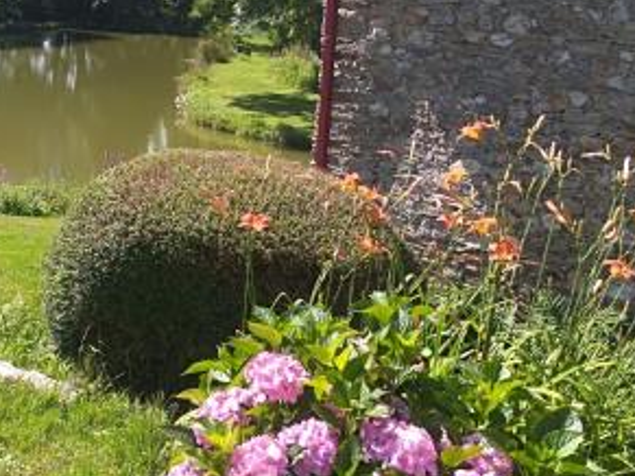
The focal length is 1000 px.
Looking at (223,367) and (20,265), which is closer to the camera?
(223,367)

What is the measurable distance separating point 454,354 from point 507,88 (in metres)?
3.69

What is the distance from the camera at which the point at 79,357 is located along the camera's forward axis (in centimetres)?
564

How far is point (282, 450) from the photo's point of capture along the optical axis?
2.56 m

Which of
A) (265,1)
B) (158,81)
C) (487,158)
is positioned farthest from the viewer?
(158,81)

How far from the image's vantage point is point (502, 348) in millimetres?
3664

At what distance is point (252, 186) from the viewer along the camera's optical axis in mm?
5514

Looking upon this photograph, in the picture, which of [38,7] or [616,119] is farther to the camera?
[38,7]

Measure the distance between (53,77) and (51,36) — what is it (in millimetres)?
14747

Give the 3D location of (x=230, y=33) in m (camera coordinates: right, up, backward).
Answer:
(-3.58, 8.42, -40.66)

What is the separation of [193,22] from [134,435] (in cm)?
4964

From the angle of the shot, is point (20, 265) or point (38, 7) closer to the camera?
point (20, 265)

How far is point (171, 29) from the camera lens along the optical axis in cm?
5260

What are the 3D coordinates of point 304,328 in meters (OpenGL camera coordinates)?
(-0.04, -0.26, -3.02)

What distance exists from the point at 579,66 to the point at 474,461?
412 centimetres

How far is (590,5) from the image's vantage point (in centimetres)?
615

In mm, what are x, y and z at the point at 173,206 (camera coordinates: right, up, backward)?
(-781, 170, -5389)

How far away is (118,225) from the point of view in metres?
5.40

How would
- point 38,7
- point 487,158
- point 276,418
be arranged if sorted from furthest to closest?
point 38,7
point 487,158
point 276,418

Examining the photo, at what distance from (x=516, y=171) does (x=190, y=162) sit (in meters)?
2.15

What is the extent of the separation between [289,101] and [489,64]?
878 inches

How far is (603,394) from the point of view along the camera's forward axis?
11.0 ft

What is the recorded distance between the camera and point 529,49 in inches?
250
